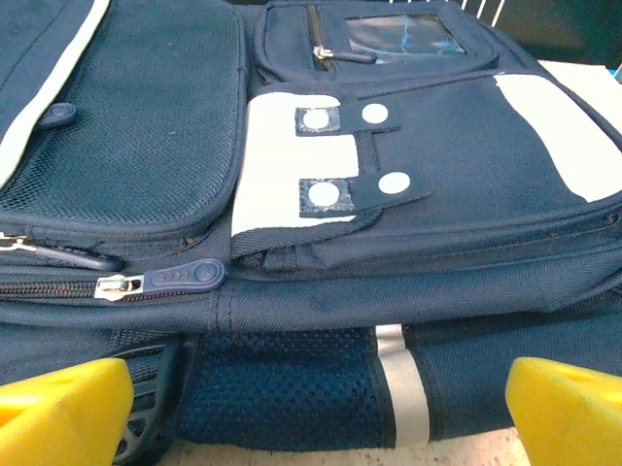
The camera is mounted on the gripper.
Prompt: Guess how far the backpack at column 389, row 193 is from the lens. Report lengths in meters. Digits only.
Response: 0.172

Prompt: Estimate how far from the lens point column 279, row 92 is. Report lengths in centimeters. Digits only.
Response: 22.6

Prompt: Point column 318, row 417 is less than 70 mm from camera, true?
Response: no

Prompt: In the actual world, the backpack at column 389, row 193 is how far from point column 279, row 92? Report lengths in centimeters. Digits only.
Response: 10.1

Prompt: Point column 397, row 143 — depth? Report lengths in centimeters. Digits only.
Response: 19.9

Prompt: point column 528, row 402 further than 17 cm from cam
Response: no

